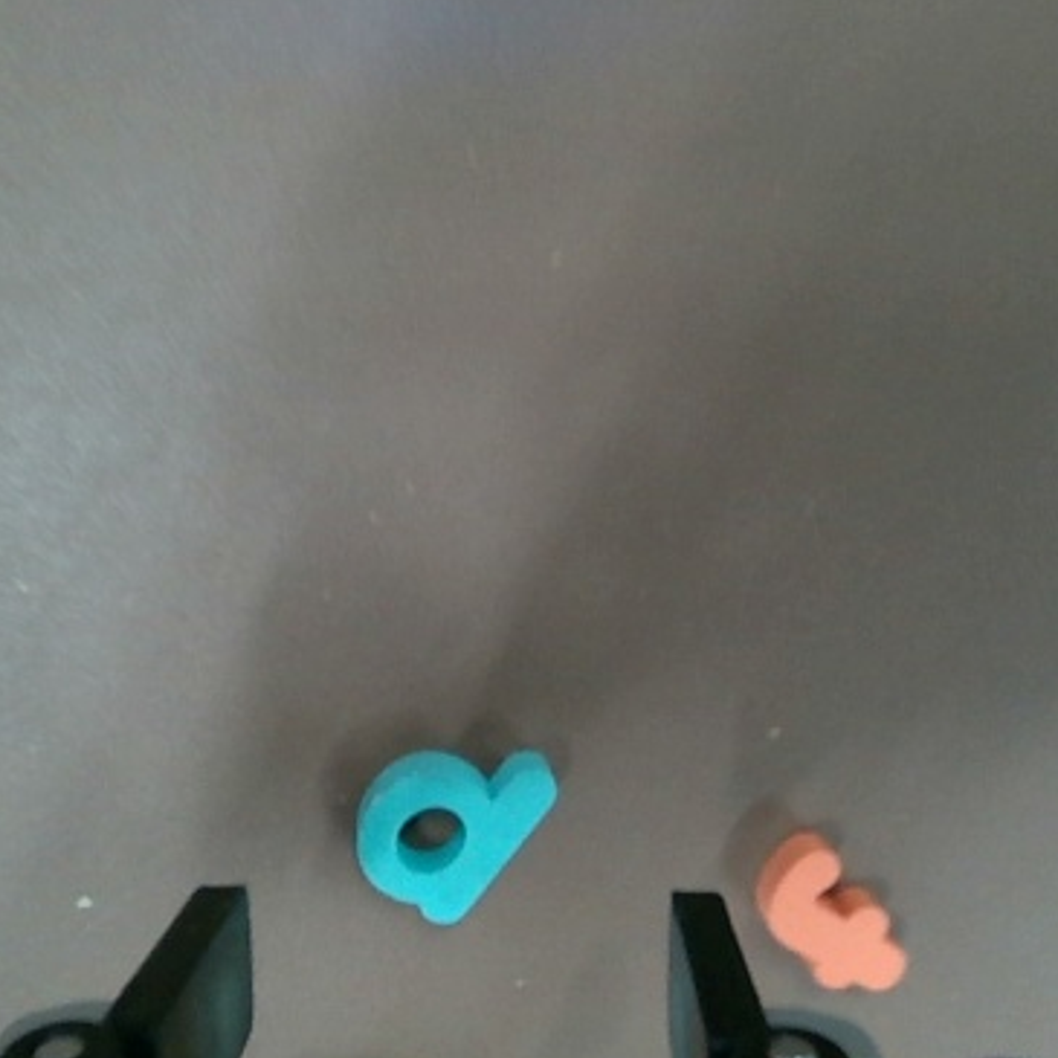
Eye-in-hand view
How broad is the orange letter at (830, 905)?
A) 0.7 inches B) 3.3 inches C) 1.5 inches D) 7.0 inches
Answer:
A) 0.7 inches
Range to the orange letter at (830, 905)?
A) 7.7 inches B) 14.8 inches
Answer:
A) 7.7 inches
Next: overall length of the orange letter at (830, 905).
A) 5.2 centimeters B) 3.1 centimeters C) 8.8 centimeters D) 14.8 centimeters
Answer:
B) 3.1 centimeters
